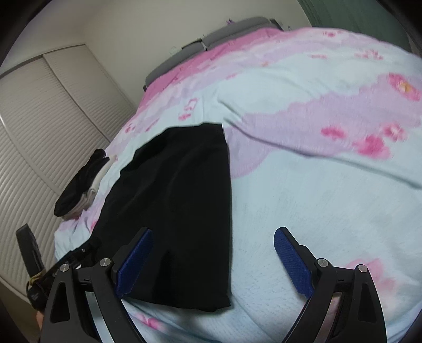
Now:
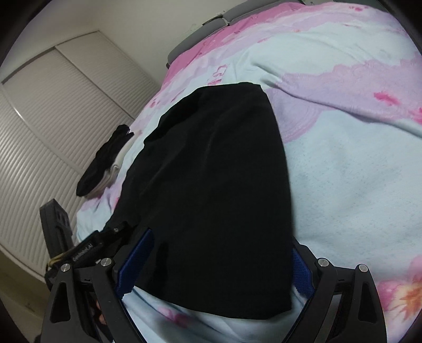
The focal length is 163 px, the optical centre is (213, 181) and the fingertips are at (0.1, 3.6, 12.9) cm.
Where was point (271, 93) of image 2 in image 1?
[231, 133]
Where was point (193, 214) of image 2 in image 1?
[162, 237]
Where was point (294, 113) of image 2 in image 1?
[246, 153]
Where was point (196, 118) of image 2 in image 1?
[165, 156]
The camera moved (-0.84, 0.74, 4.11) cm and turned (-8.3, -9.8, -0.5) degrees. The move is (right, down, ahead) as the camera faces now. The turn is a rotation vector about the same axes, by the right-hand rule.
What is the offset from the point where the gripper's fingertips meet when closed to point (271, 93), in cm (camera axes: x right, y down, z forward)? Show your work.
In image 1: (231, 133)
Lens distortion: too large to triangulate
Estimated depth ~ 18.9 cm
Right of the camera ~ 7.9 cm
Down from the camera ~ -12.0 cm
From the fingertips = (right, down, depth) - fingertips = (7.9, -12.0, 18.9) - (0.1, 3.6, 12.9) = (7.8, -15.6, 6.0) cm
Between the fingers? no
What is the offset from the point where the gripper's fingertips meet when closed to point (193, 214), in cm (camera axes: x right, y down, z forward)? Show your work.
In image 1: (162, 237)
Lens distortion: small
Without the rotation = (162, 237) rotated by (8.3, 9.8, 0.5) degrees = (192, 210)
Shift in y = 210 - 214 = -4 px, too small to triangulate
Estimated depth ~ 13.4 cm
Right of the camera = (x - centre x) * depth / focal length = (193 - 213) * 13.4 / 163 = -1.6 cm
Down from the camera = (y - centre y) * depth / focal length = (214 - 181) * 13.4 / 163 = 2.7 cm
From the fingertips = (right, down, depth) - fingertips = (-1.6, 2.7, 13.4) - (0.1, 3.6, 12.9) = (-1.7, -0.9, 0.5) cm
Between the fingers? maybe
